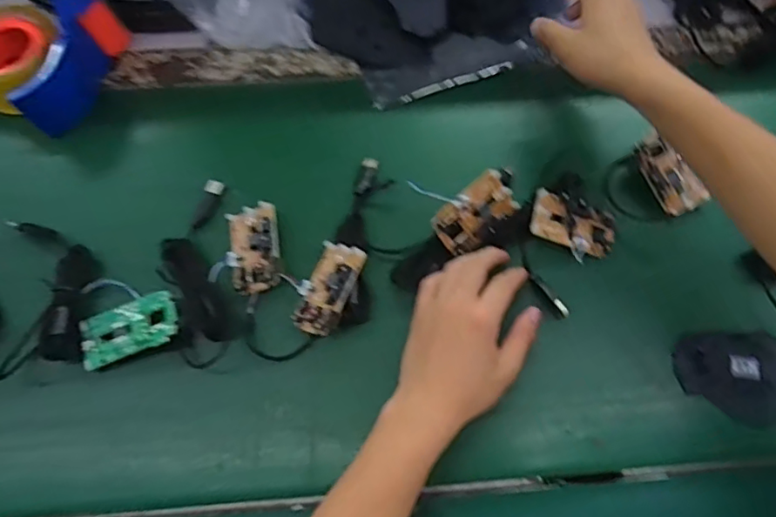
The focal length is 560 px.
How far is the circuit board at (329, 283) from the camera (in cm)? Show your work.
Edge pixels: (353, 246), (312, 335)
Physical size: about 8.5 cm
Size in pixels = sqrt((353 - 312)^2 + (335 - 246)^2) = 98 px
Distance = focal length * physical size / size in pixels = 560 * 8.5 / 98 = 48.6 cm
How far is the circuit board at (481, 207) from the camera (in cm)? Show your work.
Edge pixels: (436, 236), (511, 174)
Physical size: about 8.8 cm
Size in pixels = sqrt((511 - 436)^2 + (236 - 174)^2) = 97 px
Distance = focal length * physical size / size in pixels = 560 * 8.8 / 97 = 50.8 cm
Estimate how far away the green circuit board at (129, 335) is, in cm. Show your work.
Edge pixels: (81, 347), (177, 310)
Physical size: about 8.7 cm
Size in pixels = sqrt((177 - 81)^2 + (347 - 310)^2) = 103 px
Distance = focal length * physical size / size in pixels = 560 * 8.7 / 103 = 47.3 cm
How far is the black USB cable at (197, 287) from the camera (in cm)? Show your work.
Edge pixels: (207, 180), (222, 357)
Physical size: about 15.5 cm
Size in pixels = sqrt((222 - 207)^2 + (357 - 180)^2) = 178 px
Distance = focal length * physical size / size in pixels = 560 * 15.5 / 178 = 48.8 cm
